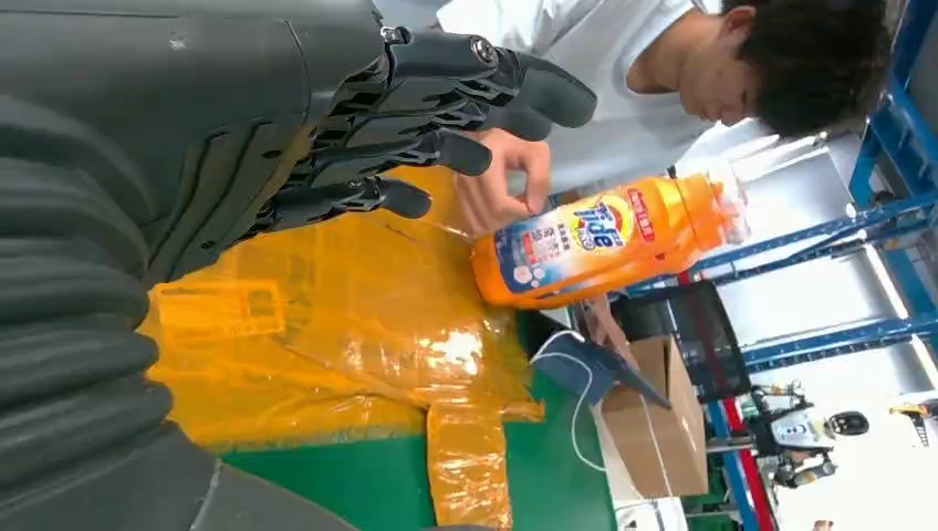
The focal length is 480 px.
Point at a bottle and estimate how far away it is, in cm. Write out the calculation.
Location: (633, 232)
Endpoints: (476, 277), (744, 202)
Size in pixels = √((744 − 476)² + (277 − 202)²) = 278 px
Real size ≈ 26.2 cm
Distance = focal length × real size / size in pixels = 480 × 26.2 / 278 = 45.2 cm
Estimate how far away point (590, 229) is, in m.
0.46
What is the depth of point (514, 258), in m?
0.47
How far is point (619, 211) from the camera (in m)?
0.45
